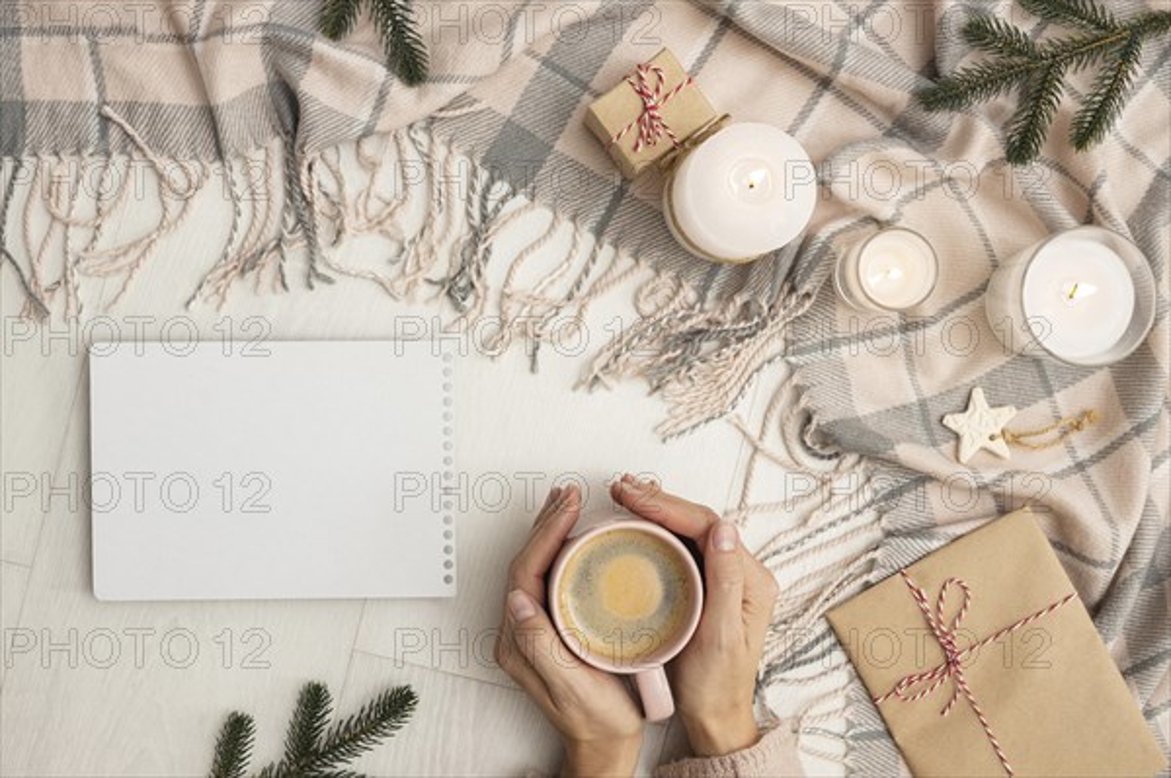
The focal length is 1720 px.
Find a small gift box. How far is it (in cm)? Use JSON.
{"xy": [648, 114], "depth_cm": 90.5}
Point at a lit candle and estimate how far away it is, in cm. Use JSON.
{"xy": [1074, 297], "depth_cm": 92.7}
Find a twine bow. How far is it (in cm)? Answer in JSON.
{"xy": [650, 106], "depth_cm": 90.3}
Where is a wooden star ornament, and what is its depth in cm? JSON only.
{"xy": [980, 427], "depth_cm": 95.4}
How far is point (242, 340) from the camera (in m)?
0.92
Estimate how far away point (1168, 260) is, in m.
0.96
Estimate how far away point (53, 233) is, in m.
0.92
